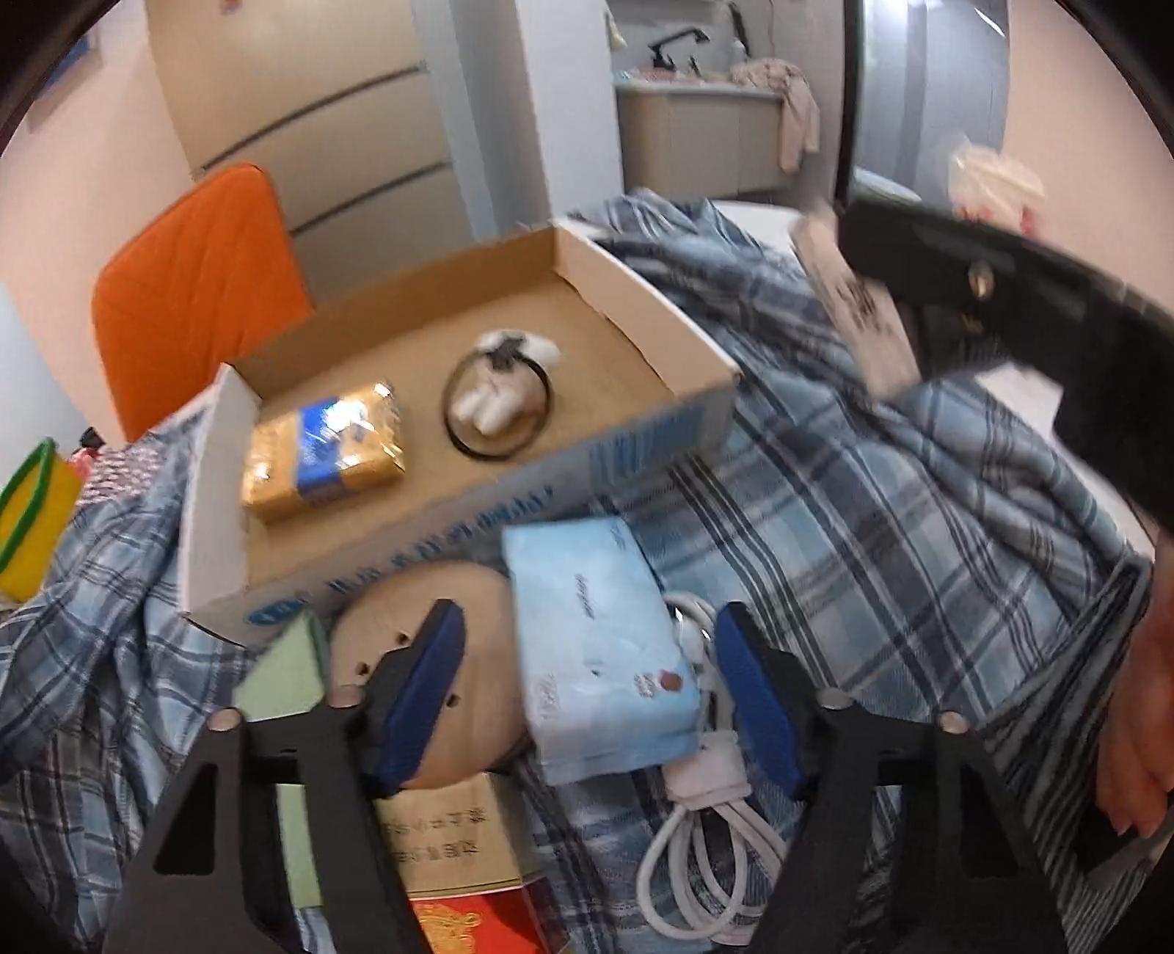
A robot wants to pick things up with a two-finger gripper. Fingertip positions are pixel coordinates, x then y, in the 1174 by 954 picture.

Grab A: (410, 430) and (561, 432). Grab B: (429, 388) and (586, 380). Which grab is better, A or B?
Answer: B

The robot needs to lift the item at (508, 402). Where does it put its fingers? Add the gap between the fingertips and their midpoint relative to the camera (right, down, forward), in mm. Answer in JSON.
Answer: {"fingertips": [[431, 394], [580, 385]], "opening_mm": 75, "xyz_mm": [-40, -48, 211]}

